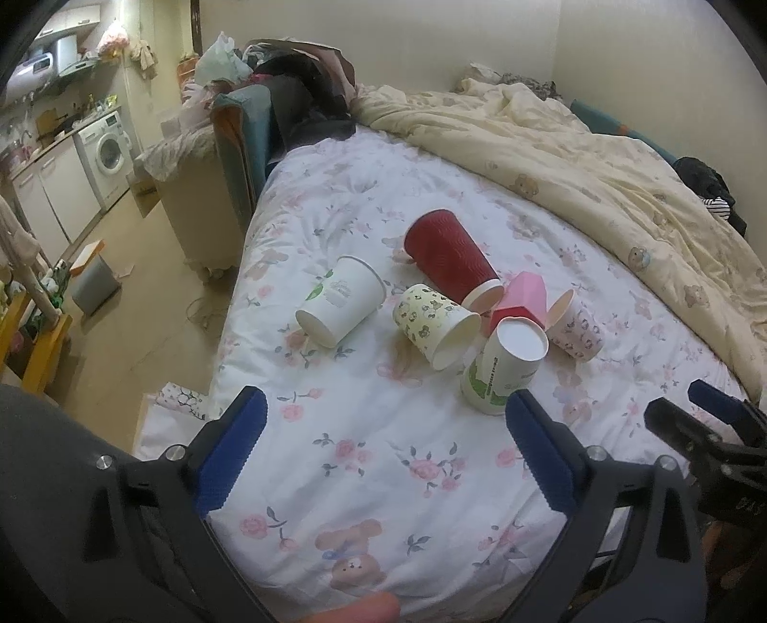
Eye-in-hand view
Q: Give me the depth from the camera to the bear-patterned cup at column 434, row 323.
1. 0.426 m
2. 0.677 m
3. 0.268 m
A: 3. 0.268 m
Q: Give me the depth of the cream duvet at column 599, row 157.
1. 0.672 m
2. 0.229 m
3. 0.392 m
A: 1. 0.672 m
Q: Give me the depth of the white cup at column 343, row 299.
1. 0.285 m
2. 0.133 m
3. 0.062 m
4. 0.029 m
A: 1. 0.285 m
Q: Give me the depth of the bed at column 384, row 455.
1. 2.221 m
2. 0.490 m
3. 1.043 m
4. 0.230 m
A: 4. 0.230 m
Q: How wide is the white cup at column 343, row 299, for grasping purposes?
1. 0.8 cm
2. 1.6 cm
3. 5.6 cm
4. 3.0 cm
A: 3. 5.6 cm
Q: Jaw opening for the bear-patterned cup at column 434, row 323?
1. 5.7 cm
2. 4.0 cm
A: 1. 5.7 cm
